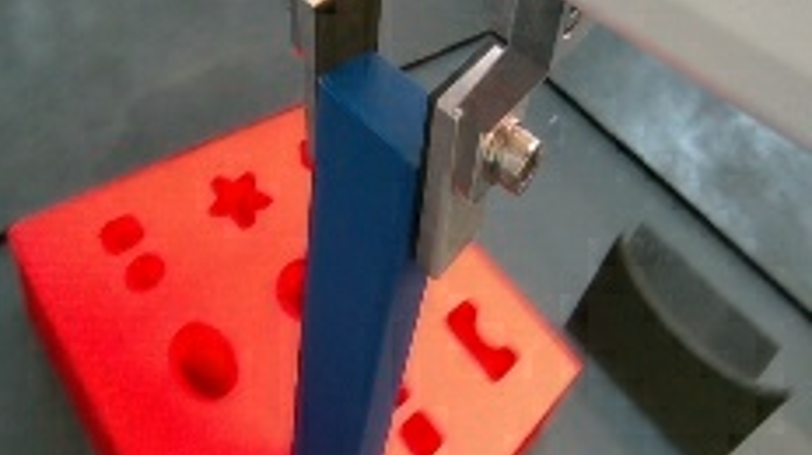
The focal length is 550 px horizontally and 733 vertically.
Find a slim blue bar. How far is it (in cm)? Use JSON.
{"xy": [365, 285], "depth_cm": 14.7}
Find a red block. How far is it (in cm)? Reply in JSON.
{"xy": [166, 299], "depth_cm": 28.1}
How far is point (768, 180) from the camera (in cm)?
50.8
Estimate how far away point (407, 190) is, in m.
0.12
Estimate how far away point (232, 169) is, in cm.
34.2
